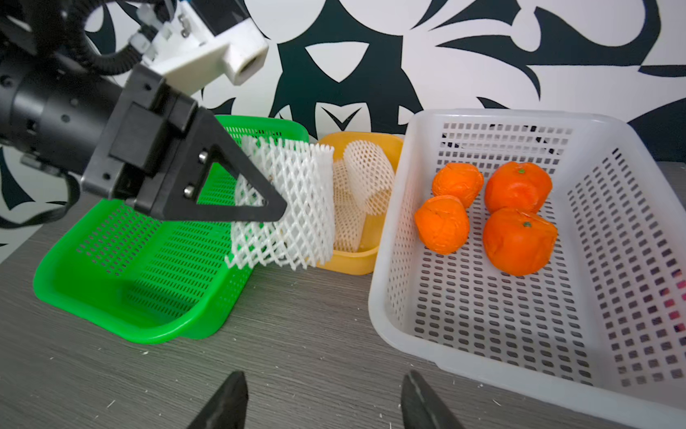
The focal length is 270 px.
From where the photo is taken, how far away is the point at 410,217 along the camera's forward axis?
360 millimetres

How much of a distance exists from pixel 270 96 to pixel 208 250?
13.26 inches

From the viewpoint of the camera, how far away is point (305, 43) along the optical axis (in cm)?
50.9

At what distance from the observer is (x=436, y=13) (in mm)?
440

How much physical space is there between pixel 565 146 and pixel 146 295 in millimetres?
638

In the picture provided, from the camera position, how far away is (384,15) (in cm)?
45.6

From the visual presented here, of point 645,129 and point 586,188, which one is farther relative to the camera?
point 645,129

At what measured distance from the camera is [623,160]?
1.149ft

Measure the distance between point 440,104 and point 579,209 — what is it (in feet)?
0.88

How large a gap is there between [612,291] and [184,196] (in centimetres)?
43.8

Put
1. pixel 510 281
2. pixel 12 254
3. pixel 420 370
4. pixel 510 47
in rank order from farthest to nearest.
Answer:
pixel 12 254 > pixel 510 47 > pixel 510 281 > pixel 420 370

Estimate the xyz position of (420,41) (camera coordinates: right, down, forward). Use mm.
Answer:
(125, -262, 467)

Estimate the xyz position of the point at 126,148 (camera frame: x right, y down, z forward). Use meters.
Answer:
(-0.108, -0.031, 0.132)

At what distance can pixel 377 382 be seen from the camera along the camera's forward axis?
297mm

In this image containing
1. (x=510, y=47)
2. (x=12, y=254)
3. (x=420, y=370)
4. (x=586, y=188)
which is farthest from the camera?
(x=12, y=254)

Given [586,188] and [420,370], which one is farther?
[586,188]

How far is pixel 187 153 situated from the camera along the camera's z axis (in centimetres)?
15.0

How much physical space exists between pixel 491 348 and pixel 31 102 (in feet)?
1.37

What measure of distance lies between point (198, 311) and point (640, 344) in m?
0.43

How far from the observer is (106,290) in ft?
1.22

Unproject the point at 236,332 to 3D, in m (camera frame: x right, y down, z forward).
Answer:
(-0.142, 0.146, 0.349)

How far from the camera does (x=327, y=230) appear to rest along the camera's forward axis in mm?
219

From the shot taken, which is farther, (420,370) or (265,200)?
(420,370)
